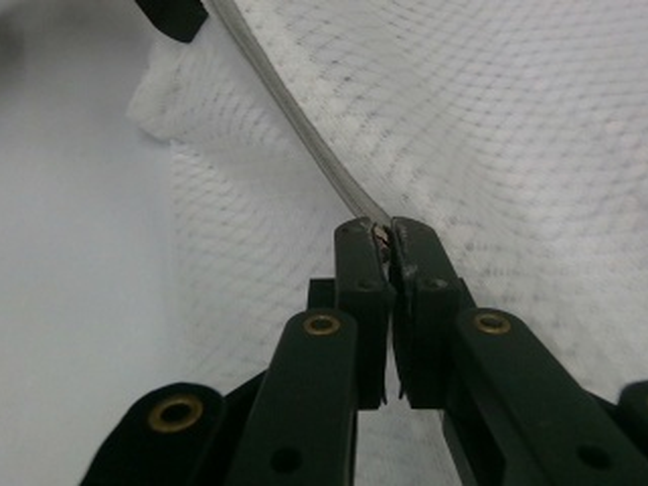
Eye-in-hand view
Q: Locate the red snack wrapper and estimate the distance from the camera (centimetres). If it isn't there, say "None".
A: None
Q: Tell me how far it is between the spot at [140, 23] and the spot at [163, 177]. (Unit: centimetres)
A: 12 centimetres
Q: Point to the zipper. If it isn't there, say "None".
A: [302, 130]
